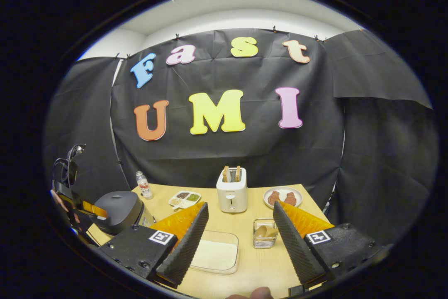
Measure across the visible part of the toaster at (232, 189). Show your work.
Physical size ≈ 11.8 cm
Edges: (217, 190), (246, 189)
Size in the image = √((246 - 217)² + (190 - 189)²) = 29 px
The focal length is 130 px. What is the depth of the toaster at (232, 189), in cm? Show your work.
Depth = focal length × physical size / size in the image = 130 × 11.8 / 29 = 52.9 cm
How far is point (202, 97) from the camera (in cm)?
79.4
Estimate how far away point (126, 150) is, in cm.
77.8
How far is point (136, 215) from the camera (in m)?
0.275
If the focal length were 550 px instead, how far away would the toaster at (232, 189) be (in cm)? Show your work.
Depth = focal length × physical size / size in the image = 550 × 11.8 / 29 = 223.8 cm
